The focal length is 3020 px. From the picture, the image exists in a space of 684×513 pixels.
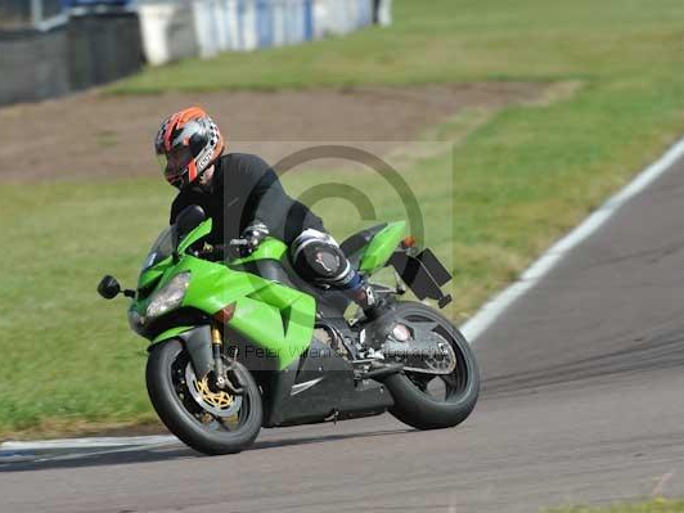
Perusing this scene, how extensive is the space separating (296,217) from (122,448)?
174cm

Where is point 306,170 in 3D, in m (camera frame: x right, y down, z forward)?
(-0.47, -1.15, 40.34)

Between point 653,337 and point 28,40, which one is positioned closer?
point 653,337

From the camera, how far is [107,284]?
14.6 metres

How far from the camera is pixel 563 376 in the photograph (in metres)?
18.0

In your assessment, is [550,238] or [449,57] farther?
[449,57]

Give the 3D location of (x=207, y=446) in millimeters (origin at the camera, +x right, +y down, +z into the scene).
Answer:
(-621, 880, 13945)

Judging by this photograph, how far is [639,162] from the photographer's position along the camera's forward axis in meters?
36.8

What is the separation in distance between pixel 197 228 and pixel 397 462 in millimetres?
1735

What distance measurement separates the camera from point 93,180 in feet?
130

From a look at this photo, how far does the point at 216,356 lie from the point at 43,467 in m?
1.36

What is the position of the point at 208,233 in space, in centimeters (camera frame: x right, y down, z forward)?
(-65, -11, 1480)

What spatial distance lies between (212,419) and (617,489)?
3.24 meters

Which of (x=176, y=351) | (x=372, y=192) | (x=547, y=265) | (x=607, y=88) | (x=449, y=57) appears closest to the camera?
(x=176, y=351)

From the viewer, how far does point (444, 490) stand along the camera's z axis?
12.0 metres

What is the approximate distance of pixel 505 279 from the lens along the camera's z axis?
24986 mm

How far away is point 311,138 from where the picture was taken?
141 ft

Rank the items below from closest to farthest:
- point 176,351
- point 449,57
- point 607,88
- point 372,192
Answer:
1. point 176,351
2. point 372,192
3. point 607,88
4. point 449,57

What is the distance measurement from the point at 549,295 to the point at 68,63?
35.6 meters

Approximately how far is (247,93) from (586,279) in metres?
31.5

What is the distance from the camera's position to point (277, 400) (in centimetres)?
1459

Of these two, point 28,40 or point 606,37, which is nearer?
point 28,40

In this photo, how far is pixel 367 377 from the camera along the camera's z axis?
15180 mm
